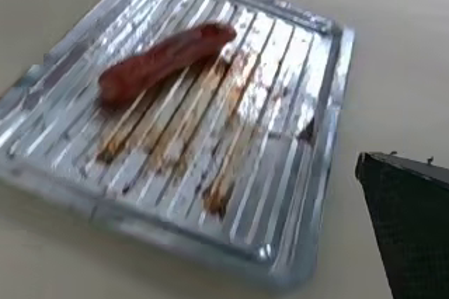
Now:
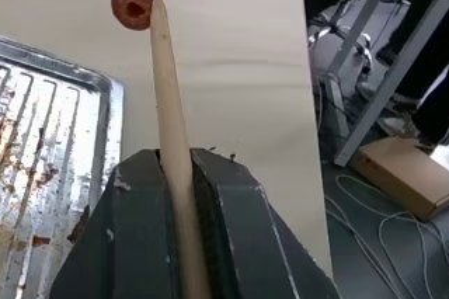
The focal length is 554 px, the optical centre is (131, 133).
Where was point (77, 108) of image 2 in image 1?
[311, 48]
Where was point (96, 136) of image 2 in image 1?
[325, 71]
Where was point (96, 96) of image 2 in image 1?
[327, 40]
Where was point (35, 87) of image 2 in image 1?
[277, 29]
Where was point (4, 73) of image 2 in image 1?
[252, 16]
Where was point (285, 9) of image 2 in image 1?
out of view
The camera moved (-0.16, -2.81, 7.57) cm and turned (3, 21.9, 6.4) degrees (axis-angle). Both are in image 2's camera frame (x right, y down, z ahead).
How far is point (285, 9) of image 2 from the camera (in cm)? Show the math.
Match in image 1: out of view, so can't triangulate
Depth ~ 58.7 cm
